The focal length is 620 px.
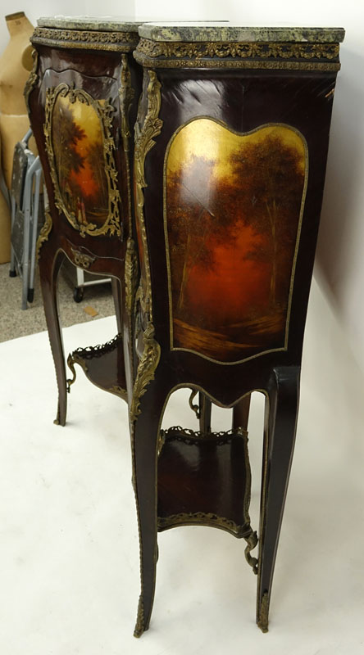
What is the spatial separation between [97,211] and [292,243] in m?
0.49

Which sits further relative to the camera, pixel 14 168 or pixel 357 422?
pixel 14 168

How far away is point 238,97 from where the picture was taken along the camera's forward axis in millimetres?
788

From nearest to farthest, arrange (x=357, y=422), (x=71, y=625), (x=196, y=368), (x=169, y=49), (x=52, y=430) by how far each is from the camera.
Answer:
(x=169, y=49)
(x=196, y=368)
(x=71, y=625)
(x=357, y=422)
(x=52, y=430)

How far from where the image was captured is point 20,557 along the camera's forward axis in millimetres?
1322

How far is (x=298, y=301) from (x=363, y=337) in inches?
9.1

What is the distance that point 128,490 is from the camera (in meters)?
1.50

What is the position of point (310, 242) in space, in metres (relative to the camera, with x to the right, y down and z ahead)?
(0.19, -0.12, 0.90)

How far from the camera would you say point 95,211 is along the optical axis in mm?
1233

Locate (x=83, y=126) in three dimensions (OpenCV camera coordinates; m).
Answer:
(-0.18, -0.37, 1.14)

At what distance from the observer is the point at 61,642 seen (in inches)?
45.4

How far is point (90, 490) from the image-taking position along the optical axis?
150 cm

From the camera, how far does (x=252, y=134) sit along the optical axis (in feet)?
2.64

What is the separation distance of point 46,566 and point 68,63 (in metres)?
1.00

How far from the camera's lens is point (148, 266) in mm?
895

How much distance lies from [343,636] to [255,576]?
0.21 m

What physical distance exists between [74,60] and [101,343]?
1.10 meters

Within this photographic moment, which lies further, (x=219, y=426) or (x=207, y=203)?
(x=219, y=426)

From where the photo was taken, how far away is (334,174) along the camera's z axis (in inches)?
43.7

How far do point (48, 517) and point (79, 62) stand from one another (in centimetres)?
97

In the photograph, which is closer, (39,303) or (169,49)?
(169,49)

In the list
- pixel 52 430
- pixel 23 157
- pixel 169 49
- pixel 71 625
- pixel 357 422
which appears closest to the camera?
pixel 169 49

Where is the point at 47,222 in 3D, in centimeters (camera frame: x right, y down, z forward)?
(-31, -24, 144)
